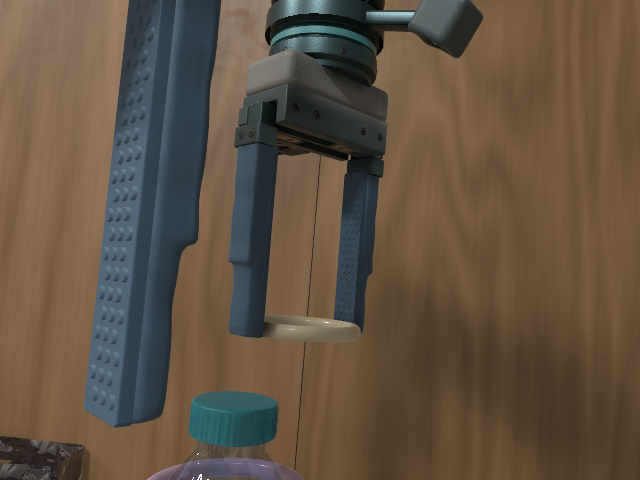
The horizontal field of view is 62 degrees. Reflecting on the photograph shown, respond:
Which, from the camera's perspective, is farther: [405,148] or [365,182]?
[405,148]

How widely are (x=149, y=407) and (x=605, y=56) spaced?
709mm

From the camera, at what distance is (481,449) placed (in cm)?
61.6

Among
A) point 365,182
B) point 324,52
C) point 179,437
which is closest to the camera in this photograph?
point 324,52

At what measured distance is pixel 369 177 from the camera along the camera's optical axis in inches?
12.95

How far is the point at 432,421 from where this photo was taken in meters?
0.619

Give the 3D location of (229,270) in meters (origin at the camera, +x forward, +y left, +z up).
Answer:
(0.636, 0.108, -0.036)

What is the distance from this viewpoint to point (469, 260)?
632mm

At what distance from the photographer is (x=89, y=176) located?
2.123 feet

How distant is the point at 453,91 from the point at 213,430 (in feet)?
1.817

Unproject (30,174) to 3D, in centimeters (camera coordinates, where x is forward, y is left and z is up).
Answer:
(64.8, 35.2, 8.0)

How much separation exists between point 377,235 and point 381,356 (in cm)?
14.2

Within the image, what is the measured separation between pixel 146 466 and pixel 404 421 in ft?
0.999

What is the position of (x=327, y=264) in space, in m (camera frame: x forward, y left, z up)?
(0.634, -0.009, -0.029)

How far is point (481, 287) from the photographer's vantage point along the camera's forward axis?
62.9 centimetres

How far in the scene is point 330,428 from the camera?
62.0 centimetres

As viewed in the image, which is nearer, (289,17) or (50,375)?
(289,17)

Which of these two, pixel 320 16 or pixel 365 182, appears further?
pixel 365 182

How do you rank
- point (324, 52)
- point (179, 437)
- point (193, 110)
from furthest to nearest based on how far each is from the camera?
point (179, 437), point (324, 52), point (193, 110)

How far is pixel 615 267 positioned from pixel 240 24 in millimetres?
538

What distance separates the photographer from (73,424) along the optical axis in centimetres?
62.5

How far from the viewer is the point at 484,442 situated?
24.26 inches

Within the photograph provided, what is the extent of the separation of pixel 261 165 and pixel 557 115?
501mm
